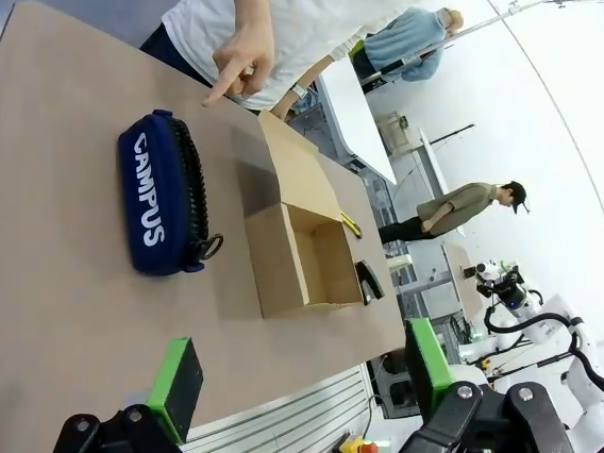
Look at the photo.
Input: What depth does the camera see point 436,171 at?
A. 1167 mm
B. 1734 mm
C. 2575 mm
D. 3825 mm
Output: D.
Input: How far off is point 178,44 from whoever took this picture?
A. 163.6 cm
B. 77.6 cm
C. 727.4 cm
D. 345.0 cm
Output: B.
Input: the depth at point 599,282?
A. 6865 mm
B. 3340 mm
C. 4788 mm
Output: B.
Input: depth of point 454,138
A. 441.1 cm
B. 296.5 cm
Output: A.
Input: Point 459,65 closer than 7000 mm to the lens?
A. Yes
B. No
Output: A.
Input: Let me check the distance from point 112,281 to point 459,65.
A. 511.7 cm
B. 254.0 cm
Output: A.
